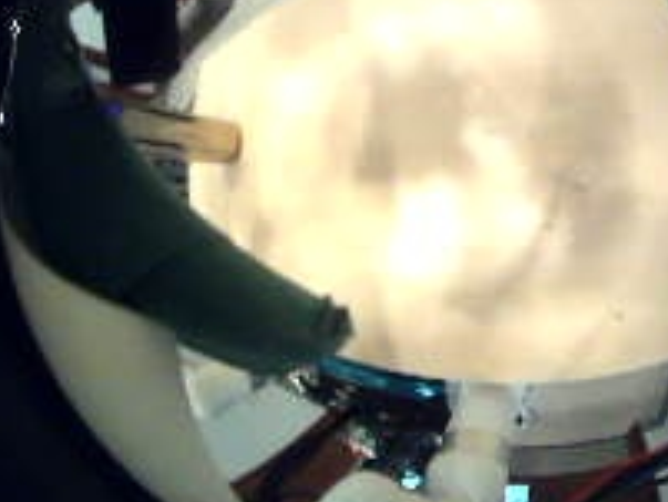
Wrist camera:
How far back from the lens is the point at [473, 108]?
approximately 24 cm
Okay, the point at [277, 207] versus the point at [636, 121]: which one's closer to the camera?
the point at [636, 121]
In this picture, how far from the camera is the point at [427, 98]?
approximately 28 cm
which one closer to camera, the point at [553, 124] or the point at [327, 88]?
the point at [553, 124]
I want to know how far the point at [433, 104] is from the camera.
approximately 28 cm
